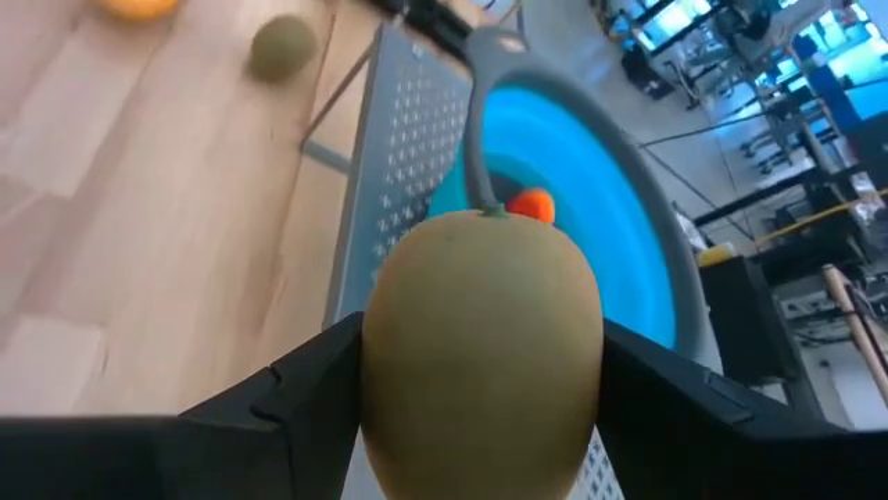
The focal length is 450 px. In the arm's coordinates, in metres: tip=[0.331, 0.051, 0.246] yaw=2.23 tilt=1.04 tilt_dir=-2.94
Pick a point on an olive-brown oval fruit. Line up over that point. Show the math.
Olive-brown oval fruit: pixel (483, 345)
Spot straight below the gripper: (483, 328)
Offset right in the image ≈ -0.020 m
Offset up in the image ≈ -0.015 m
Image right, in the arm's axes = (cos(yaw), sin(yaw)) = (cos(2.23), sin(2.23)) = (-0.612, 0.790)
Image up, in the arm's axes = (-sin(yaw), cos(yaw)) = (-0.790, -0.612)
Move = offset right · image right + offset up · image up = -0.020 · (-0.612, 0.790) + (-0.015) · (-0.790, -0.612) = (0.024, -0.007) m
New position = tip + move = (0.331, 0.051) + (0.024, -0.007) = (0.355, 0.044) m
Distance to move = √(0.024² + (-0.007)²) = 0.025 m
Lined up already (within 0.02 m)? 0.025 ≥ 0.02, so no
